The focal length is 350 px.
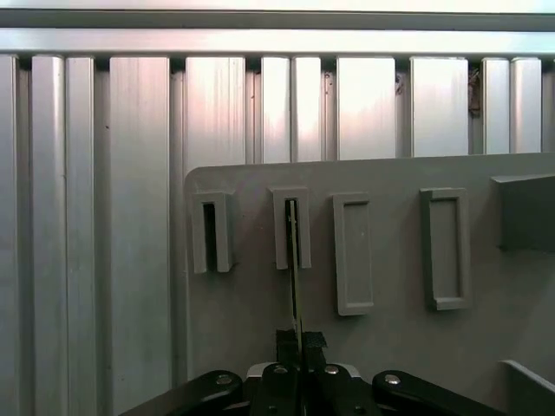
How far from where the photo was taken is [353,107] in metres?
0.181

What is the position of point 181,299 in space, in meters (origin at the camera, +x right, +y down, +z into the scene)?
(-0.049, 0.045, 0.179)

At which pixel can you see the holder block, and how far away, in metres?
(399,346), 0.174 metres

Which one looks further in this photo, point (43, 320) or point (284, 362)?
point (43, 320)

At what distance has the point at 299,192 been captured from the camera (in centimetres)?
15.1

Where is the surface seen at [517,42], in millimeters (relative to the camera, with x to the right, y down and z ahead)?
(129, -92, 182)

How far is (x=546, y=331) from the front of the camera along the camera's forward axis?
6.93 inches

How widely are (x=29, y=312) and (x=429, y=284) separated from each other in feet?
0.677

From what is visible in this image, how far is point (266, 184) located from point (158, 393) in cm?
12.3

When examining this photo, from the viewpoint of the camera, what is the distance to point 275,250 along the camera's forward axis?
0.171 metres

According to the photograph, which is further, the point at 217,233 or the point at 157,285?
the point at 157,285

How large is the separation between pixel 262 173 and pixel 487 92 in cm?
12.9

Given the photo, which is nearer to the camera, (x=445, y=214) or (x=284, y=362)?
(x=284, y=362)

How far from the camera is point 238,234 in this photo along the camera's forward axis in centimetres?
17.1

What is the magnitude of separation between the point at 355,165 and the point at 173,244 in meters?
0.103

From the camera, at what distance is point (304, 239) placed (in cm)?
15.2

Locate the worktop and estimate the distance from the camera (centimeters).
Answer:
[130,172], 17.9 centimeters

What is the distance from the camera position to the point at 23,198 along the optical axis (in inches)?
7.03

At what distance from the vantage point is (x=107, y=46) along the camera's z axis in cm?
17.7
